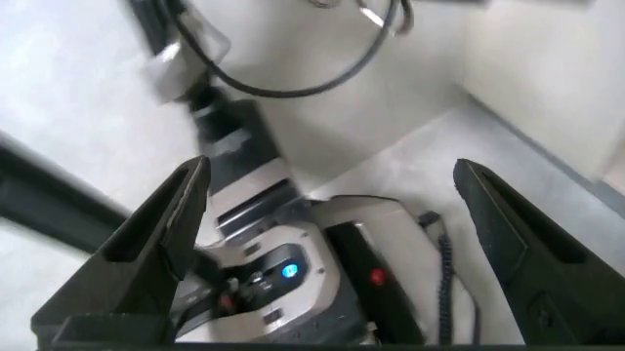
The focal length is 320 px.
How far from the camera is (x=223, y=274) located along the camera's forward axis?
52.7cm

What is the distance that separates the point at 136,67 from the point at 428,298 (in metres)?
0.795

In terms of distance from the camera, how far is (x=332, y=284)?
0.539m

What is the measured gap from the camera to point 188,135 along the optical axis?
0.778 m

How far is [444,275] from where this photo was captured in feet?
2.363

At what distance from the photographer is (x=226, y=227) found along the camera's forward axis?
595 millimetres

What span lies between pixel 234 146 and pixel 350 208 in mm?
303

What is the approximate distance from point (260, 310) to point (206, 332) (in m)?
0.097

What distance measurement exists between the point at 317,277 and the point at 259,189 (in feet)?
0.644

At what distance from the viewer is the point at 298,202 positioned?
60.6 cm

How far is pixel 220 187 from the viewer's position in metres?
0.651

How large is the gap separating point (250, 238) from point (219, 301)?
0.132m

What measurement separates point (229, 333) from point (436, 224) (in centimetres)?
57.2

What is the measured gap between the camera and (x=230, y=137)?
0.708 m

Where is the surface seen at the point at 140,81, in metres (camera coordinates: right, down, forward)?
(-0.361, -0.196, 0.660)

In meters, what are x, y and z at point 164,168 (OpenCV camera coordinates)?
(-0.380, -0.018, 0.814)

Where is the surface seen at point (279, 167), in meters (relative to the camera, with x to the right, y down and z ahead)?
(-0.065, -0.016, 0.629)

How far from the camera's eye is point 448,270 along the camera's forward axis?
728 mm
